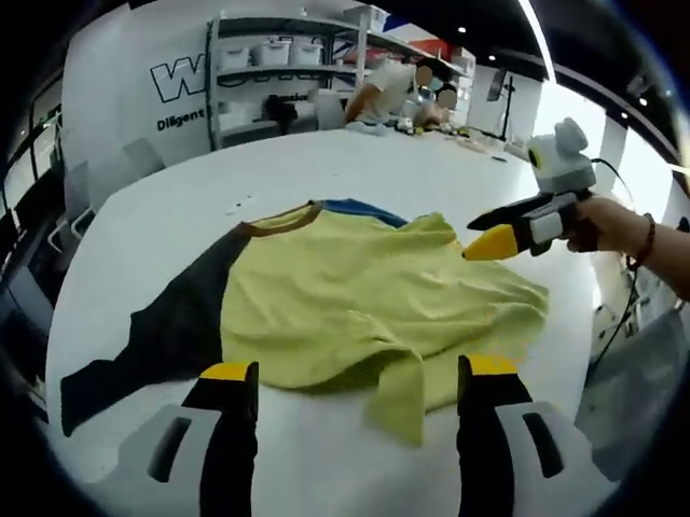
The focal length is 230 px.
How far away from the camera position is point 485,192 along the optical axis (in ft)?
1.71

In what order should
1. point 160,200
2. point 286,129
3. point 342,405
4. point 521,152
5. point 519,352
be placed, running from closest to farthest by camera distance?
point 342,405, point 519,352, point 160,200, point 286,129, point 521,152

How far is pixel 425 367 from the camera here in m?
0.18

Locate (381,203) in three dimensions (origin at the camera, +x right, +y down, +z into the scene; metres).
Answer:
(0.056, -0.101, 0.405)

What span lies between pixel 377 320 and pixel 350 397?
79 mm

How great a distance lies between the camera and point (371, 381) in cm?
16.7

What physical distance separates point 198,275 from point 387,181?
0.42 m

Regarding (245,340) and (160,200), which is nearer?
(245,340)

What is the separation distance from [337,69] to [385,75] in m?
0.97

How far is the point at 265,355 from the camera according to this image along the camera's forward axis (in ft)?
0.57

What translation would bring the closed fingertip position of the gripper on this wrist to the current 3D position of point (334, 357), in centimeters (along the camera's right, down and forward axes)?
(-1.0, 3.0, 5.1)

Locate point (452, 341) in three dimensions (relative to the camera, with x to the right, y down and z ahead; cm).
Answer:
(9.6, 7.9, 19.0)

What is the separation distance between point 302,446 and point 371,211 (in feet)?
1.06

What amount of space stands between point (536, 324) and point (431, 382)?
16.8 centimetres

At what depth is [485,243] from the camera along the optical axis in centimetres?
15.9

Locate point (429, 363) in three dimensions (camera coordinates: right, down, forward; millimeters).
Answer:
(70, 93, 178)

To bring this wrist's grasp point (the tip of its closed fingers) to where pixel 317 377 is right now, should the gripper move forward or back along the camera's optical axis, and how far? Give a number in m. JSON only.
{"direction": "forward", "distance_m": 0.041}

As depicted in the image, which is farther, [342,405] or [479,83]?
[479,83]

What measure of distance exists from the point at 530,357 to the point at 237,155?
0.88 metres

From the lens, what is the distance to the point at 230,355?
0.17m

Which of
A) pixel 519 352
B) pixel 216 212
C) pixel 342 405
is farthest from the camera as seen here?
pixel 216 212

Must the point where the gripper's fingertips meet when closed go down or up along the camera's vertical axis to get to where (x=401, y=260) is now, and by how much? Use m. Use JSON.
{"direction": "up", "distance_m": 0.048}

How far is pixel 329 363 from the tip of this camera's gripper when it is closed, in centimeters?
6.3

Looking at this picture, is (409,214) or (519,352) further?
(409,214)

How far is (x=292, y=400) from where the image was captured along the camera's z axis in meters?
0.15

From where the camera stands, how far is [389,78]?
1.13m

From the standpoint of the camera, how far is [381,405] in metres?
0.14
